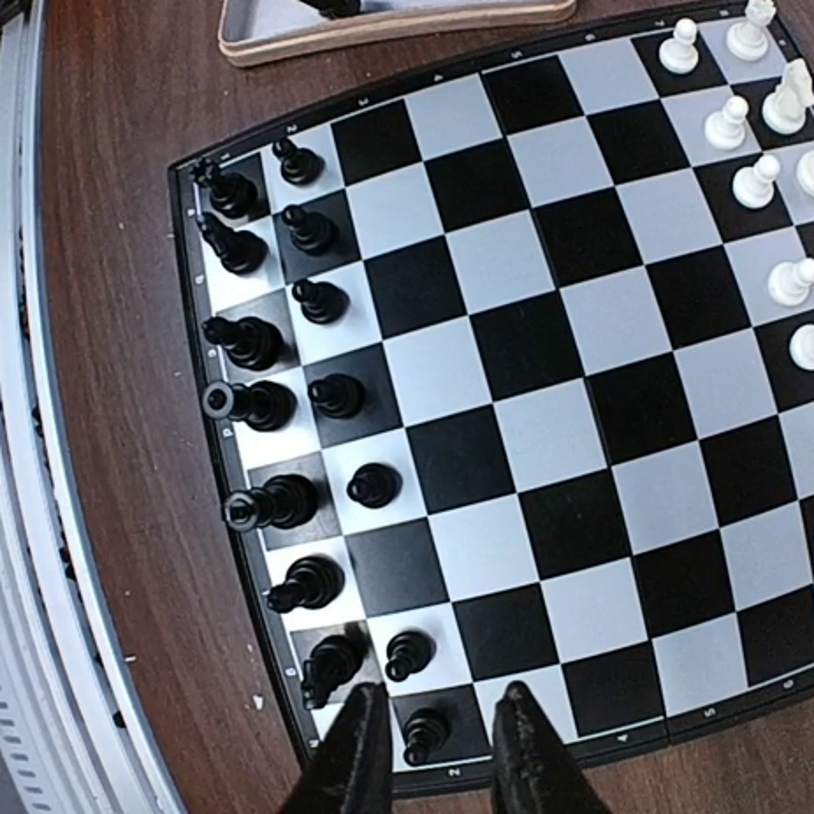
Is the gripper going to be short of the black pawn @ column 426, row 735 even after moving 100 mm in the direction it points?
no
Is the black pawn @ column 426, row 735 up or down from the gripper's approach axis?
down
